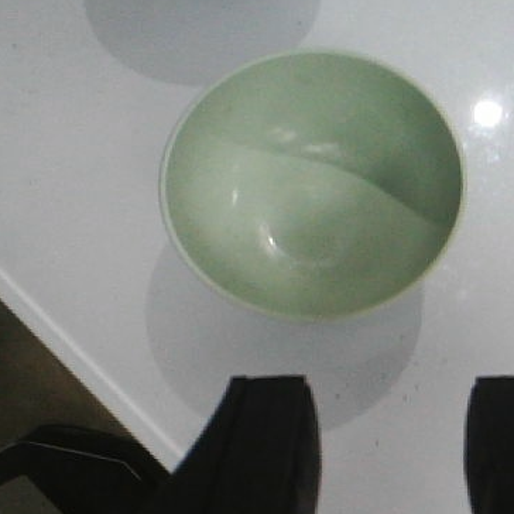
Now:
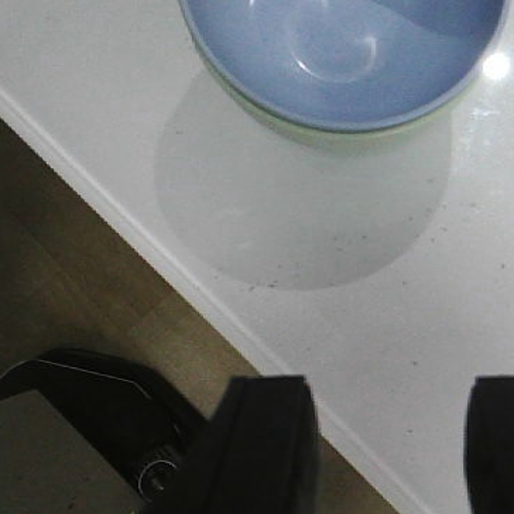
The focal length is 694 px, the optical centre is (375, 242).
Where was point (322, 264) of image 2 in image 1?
hidden
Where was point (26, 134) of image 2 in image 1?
[5, 296]
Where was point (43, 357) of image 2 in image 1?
[32, 438]
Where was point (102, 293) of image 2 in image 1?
hidden
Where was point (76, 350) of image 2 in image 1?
[67, 428]
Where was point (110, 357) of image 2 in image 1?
[101, 434]
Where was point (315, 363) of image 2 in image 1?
out of view
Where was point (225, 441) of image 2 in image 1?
on the gripper
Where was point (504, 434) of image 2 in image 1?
on the gripper
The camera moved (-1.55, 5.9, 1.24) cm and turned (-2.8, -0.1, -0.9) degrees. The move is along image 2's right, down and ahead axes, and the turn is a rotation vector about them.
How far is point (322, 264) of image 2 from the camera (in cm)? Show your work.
Same point in image 1: hidden, so can't triangulate
Estimated depth: about 32.2 cm
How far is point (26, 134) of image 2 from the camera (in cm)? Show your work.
Same point in image 1: (5, 296)
Lens distortion: small
Without the rotation = (5, 296) rotated by (2.8, 0.1, 0.9) degrees = (7, 256)
Shift in y = 256 - 134 = 122 px
Pixels from centre = 256 - 242 = 14 px
Depth = (focal length * move down - pixels from centre * move ahead) / shift = (694 * 5.9 - 14 * 1.24) / 122 = (4094.6 - 17.36) / 122 = 4077.24 / 122 = 33.4 cm
